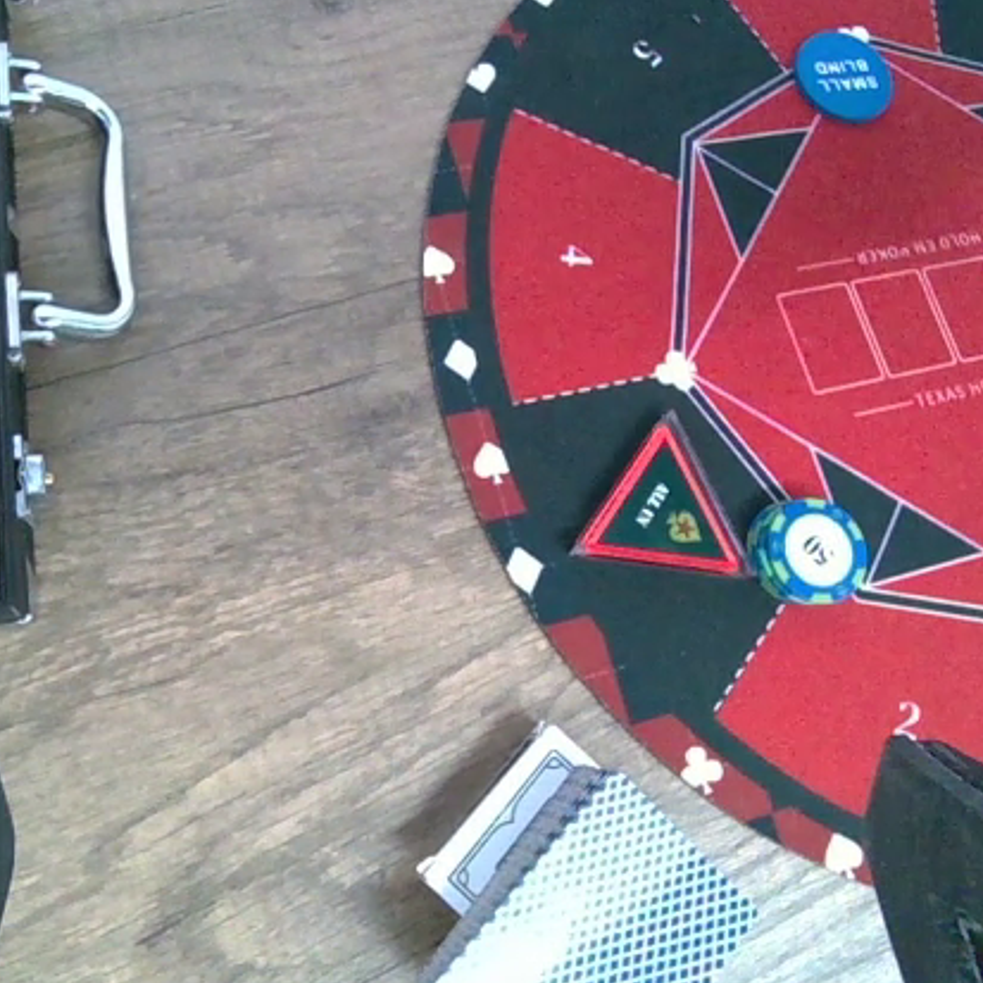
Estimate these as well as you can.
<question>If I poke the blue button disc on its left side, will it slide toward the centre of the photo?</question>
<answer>no</answer>
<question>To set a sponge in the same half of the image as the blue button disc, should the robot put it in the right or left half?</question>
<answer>right</answer>
